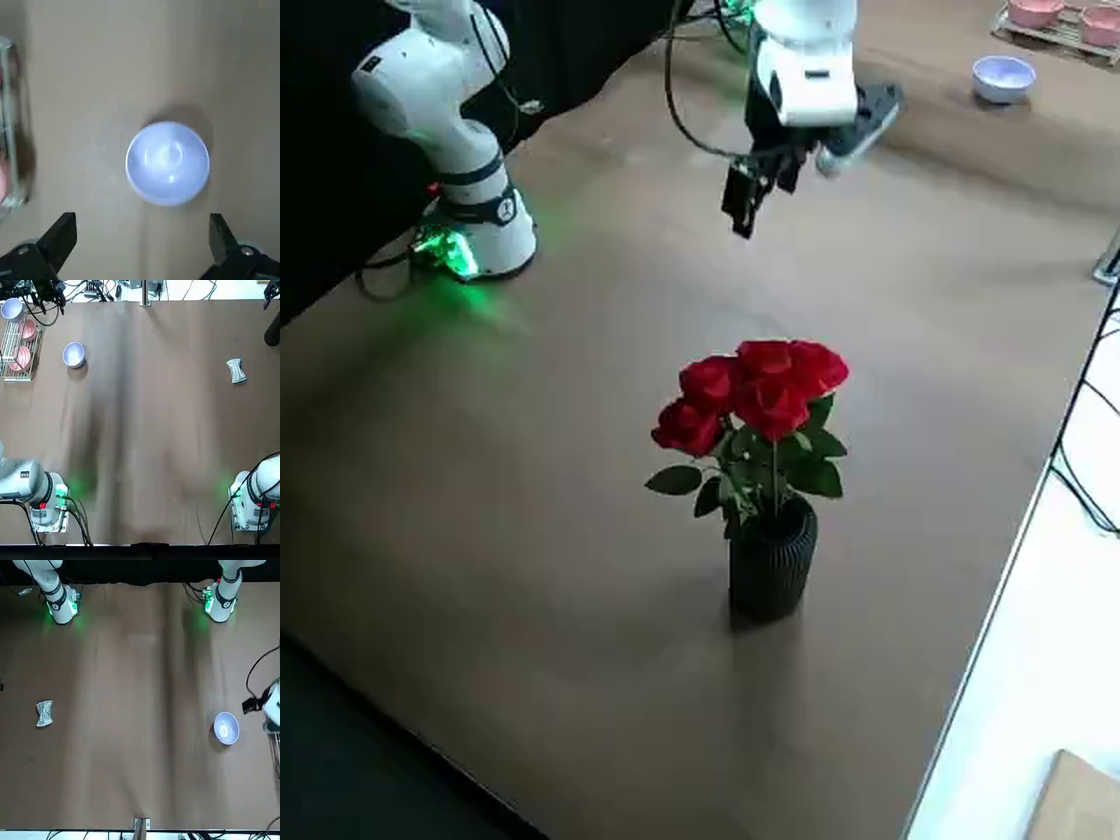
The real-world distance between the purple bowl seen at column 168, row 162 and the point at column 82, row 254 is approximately 27.4 centimetres.
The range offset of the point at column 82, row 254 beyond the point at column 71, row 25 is 7.6 centimetres.
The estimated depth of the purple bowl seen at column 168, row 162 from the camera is 41.4 centimetres.
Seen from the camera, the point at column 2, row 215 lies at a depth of 47.6 centimetres.
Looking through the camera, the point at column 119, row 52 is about 40.4 centimetres away.
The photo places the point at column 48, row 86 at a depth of 42.9 centimetres.
